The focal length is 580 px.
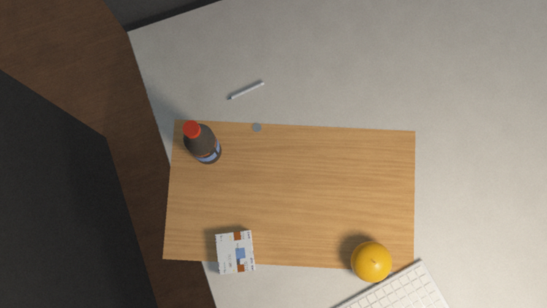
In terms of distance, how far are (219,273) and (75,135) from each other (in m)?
0.753

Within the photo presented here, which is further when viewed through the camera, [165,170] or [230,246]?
[165,170]

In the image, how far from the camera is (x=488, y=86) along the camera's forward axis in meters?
1.265

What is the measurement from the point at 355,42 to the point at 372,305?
57.0cm

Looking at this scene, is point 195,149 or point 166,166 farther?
point 166,166

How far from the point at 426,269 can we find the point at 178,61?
69.9cm

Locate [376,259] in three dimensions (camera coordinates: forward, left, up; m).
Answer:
(1.133, -0.202, -0.207)

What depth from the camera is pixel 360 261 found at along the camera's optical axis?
113.9 centimetres

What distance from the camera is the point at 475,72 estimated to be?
1.272 metres

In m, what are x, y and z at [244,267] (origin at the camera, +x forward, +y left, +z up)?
(1.181, 0.060, -0.233)

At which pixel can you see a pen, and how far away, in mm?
(246, 90), 1267 mm

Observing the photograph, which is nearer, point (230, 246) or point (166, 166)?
point (230, 246)

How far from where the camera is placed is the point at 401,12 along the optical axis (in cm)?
129.8

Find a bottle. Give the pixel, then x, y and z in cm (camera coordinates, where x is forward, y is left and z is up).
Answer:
[201, 142], at (108.2, 13.5, 2.1)

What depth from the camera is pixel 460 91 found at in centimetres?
126.5

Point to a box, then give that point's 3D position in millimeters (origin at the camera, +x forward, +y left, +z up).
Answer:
(235, 252), at (1186, 79, -203)

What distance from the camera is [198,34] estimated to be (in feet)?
4.263

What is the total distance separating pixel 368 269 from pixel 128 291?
2.741ft

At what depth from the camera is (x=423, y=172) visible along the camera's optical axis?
1.236 metres

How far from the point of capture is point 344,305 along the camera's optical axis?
1.179 meters
